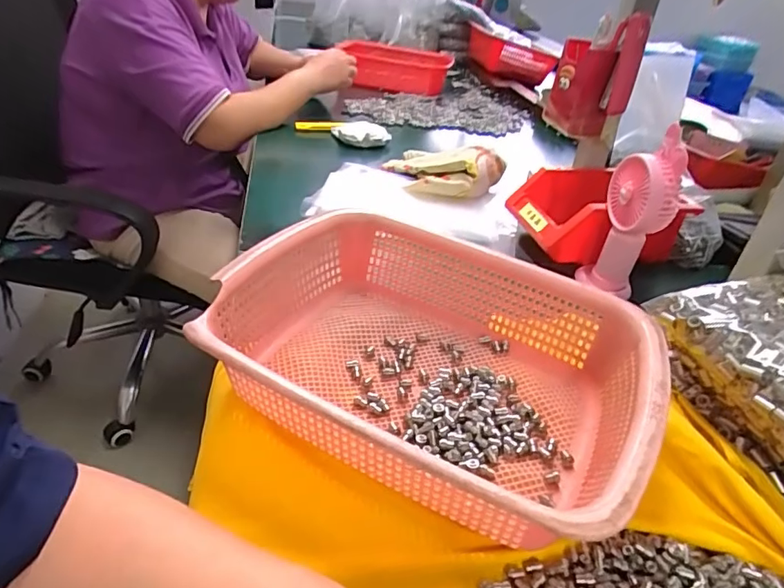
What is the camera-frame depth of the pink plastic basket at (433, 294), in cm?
37.0
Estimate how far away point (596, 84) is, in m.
0.59
